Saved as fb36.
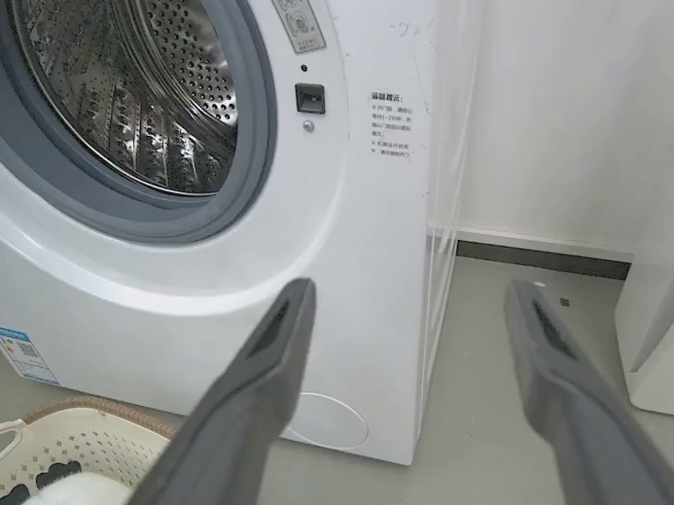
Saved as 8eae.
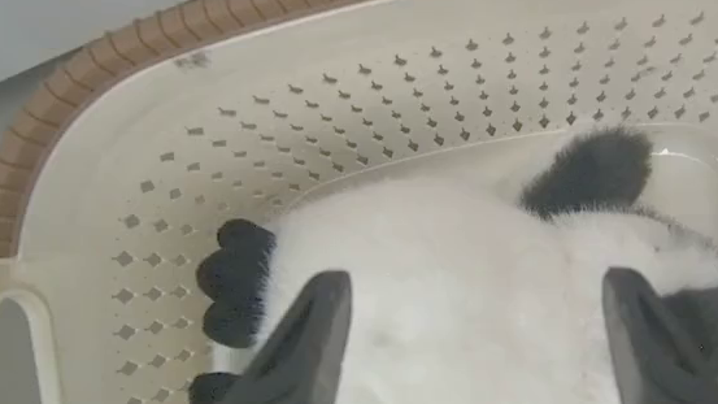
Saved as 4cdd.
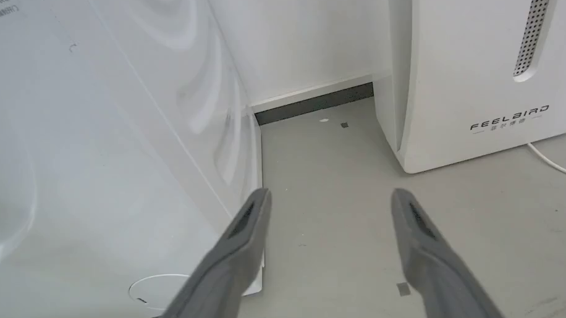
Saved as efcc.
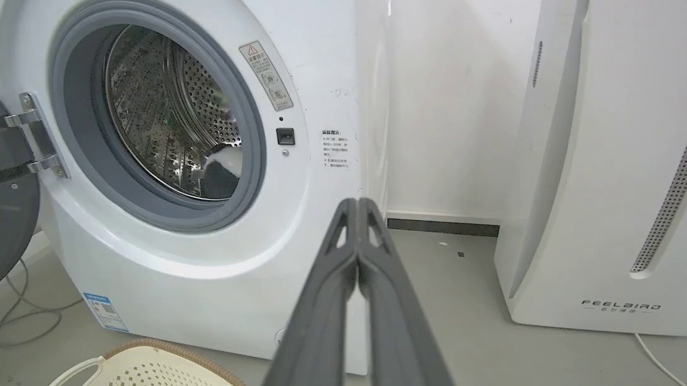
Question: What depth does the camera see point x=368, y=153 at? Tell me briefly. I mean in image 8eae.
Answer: Its depth is about 11.6 in.

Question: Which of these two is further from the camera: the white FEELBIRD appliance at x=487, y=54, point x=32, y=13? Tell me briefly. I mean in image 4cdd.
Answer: Farther: the white FEELBIRD appliance at x=487, y=54

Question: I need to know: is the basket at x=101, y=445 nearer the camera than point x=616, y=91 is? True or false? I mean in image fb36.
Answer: true

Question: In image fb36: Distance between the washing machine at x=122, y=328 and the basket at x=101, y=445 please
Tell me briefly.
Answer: approx 5.5 in

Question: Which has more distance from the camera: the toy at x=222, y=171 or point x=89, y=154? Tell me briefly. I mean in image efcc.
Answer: The toy at x=222, y=171 is further.

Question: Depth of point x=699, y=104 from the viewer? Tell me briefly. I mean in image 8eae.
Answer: 9.5 in.

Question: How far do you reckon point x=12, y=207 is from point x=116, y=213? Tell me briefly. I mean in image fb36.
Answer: It comes to 5.2 in.

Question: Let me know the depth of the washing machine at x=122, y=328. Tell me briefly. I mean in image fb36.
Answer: Roughly 23.8 in from the viewpoint.

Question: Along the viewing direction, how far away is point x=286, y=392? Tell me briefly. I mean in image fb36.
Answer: Estimated at 3.5 in.

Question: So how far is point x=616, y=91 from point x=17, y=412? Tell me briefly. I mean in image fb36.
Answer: Around 41.3 in.

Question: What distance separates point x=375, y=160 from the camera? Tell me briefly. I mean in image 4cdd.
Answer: It's 25.8 in away.

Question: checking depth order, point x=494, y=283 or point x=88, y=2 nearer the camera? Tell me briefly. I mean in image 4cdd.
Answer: Should be point x=88, y=2.

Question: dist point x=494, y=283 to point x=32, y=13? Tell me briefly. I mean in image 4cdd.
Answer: Somewhere around 22.4 in.

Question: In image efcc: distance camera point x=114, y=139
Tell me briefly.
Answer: Roughly 21.5 in.

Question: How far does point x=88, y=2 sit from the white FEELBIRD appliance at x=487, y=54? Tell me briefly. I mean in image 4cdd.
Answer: Roughly 18.1 in.

